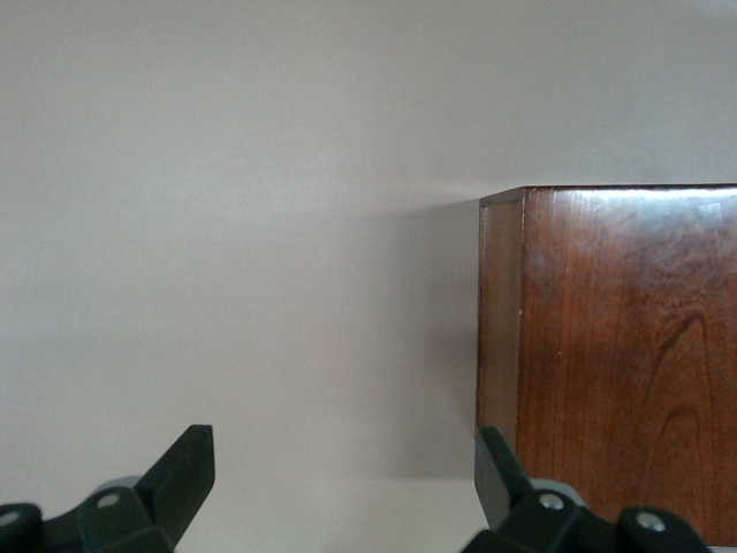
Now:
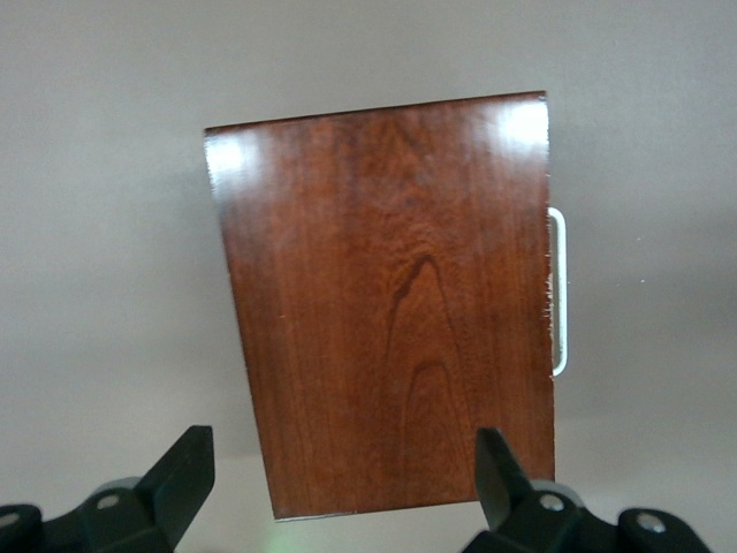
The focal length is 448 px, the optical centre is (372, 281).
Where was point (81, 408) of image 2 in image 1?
[267, 414]
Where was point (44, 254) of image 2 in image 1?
[265, 270]
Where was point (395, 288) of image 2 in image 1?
[664, 339]
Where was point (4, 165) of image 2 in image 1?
[248, 190]
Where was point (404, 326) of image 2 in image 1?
[666, 373]
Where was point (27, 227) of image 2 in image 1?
[255, 245]
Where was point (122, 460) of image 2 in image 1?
[294, 468]
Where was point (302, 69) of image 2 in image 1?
[524, 134]
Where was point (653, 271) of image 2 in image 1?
out of view
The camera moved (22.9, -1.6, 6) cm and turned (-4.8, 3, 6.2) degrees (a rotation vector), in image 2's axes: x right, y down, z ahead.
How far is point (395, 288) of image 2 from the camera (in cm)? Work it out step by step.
Match in image 1: (664, 339)
Lens distortion: small
With the camera's turn undone = (664, 339) rotated by (4.8, -3, -6.2) degrees = (633, 271)
Disparity in x = 633 - 395 = 238 px
Pixels from centre = 633 - 372 = 261 px
Depth = (focal length * move right - pixels from centre * move ahead) / disparity = (448 * 22.9 - 261 * 6) / 238 = (10259.2 - 1566) / 238 = 8693.2 / 238 = 36.5 cm
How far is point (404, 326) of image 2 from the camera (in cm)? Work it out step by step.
Match in image 1: (666, 373)
Lens distortion: small
With the camera's turn undone = (666, 373) rotated by (4.8, -3, -6.2) degrees = (637, 303)
Disparity in x = 637 - 404 = 233 px
Pixels from centre = 637 - 372 = 265 px
Depth = (focal length * move right - pixels from centre * move ahead) / disparity = (448 * 22.9 - 265 * 6) / 233 = (10259.2 - 1590) / 233 = 8669.2 / 233 = 37.2 cm
